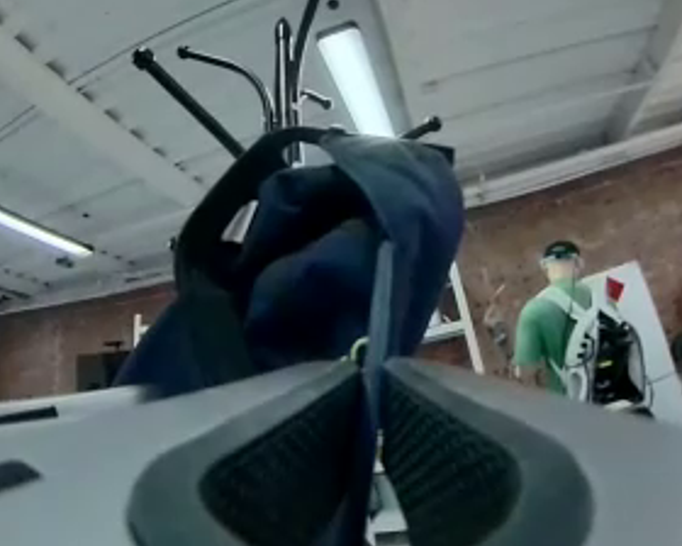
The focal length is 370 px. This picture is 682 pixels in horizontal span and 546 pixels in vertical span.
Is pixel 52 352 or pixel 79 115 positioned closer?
pixel 79 115

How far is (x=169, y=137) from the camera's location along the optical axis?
7.744 ft

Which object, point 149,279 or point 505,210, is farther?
point 149,279

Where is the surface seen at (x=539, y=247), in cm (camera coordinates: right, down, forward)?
(175.2, -16.9, 301.4)

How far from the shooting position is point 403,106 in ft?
7.41

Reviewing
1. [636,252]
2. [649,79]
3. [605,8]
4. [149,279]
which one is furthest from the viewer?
[149,279]

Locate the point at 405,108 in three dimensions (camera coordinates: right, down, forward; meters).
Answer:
(0.403, -1.026, 2.131)

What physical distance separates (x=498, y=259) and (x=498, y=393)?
3.30 metres

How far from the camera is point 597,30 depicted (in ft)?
5.59

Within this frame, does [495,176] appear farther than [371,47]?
Yes

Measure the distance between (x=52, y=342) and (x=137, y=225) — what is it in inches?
115.31

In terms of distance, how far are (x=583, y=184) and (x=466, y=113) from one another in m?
1.51

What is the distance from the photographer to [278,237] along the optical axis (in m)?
0.23

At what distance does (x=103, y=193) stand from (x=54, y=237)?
565mm

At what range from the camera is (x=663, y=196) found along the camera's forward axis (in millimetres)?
2696

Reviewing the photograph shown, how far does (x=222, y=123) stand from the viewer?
228.8 centimetres

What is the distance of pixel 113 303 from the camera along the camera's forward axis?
4.41 metres

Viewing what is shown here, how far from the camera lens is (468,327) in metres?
2.49

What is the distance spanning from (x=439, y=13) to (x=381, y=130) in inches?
28.98

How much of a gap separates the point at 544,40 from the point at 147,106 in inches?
101.52

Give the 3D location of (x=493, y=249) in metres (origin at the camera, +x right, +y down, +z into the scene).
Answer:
(1.353, -0.171, 3.141)

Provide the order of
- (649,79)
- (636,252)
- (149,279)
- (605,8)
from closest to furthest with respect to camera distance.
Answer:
1. (605,8)
2. (649,79)
3. (636,252)
4. (149,279)

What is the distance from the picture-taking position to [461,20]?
5.375 feet
